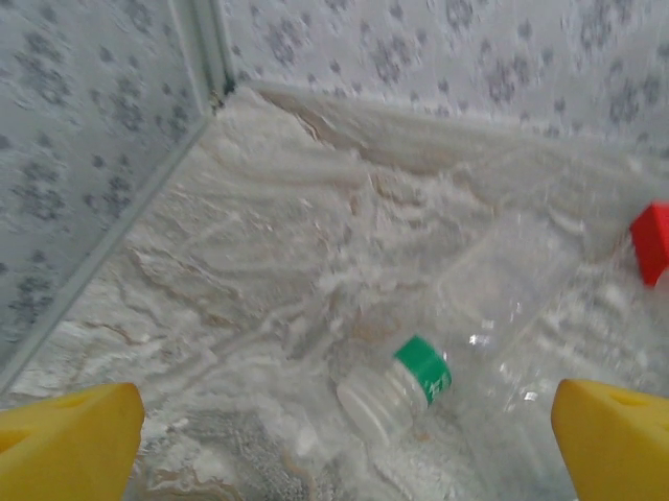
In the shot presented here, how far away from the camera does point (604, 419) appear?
0.075 meters

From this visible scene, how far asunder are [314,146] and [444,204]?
133 mm

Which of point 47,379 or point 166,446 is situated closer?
point 166,446

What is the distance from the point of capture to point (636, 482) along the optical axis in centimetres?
6.8

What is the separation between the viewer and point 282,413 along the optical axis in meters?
0.240

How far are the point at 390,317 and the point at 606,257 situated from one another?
179 millimetres

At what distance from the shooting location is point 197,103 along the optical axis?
1.532 feet

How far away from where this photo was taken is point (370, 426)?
0.666 ft

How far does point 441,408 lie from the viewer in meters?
0.243

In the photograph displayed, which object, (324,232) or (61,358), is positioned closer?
(61,358)

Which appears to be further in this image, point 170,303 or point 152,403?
point 170,303

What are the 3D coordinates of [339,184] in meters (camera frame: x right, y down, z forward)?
(0.000, -0.058, 0.354)

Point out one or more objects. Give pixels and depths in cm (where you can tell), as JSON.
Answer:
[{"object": "tabletop", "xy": [262, 240], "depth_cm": 31.6}, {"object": "clear bottle", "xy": [418, 365]}]

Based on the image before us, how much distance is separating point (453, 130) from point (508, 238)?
192 millimetres

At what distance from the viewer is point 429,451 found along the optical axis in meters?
0.229

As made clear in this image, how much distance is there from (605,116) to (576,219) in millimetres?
142

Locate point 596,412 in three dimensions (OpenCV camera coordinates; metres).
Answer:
(0.049, 0.031, 0.077)

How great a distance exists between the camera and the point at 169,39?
404 mm
